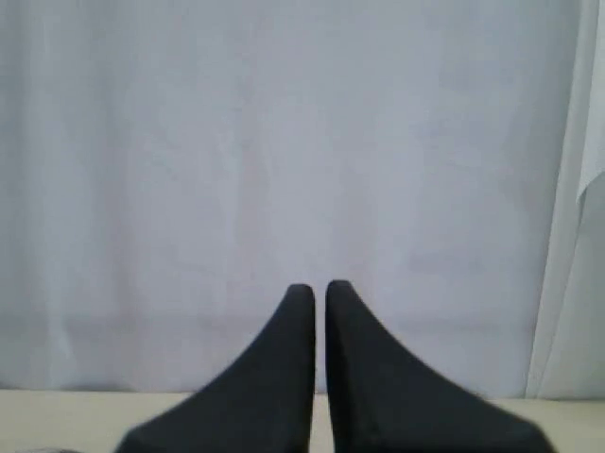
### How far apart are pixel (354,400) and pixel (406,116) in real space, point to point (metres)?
0.619m

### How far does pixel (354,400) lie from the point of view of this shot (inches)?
2.6in

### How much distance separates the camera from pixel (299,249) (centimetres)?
68.1cm

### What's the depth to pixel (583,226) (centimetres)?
66.5cm

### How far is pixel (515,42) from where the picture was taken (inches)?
24.9in

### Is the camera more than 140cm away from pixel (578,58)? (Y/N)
N

